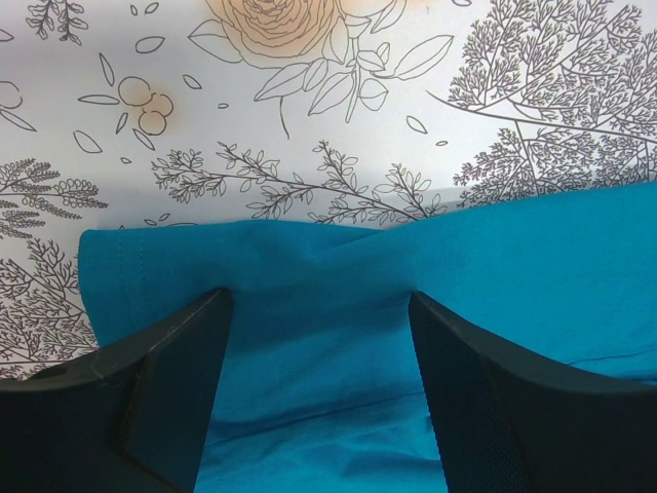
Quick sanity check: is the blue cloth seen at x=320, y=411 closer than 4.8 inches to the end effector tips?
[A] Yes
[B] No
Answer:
[A] Yes
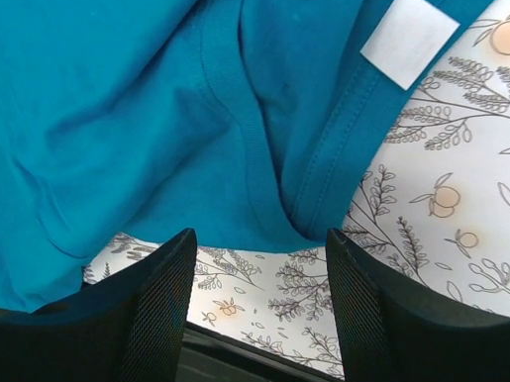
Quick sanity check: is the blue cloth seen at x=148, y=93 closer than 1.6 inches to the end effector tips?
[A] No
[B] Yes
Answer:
[A] No
